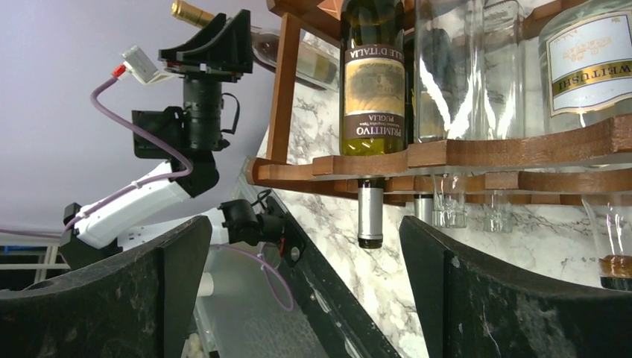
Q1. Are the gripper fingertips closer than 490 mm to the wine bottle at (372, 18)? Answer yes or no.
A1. yes

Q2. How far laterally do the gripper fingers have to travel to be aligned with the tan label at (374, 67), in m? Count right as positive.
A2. +0.066

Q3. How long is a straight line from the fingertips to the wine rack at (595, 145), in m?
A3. 0.130

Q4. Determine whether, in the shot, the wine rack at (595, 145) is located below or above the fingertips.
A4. above

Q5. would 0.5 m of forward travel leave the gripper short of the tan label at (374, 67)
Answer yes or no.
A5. no

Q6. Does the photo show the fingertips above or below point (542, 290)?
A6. above

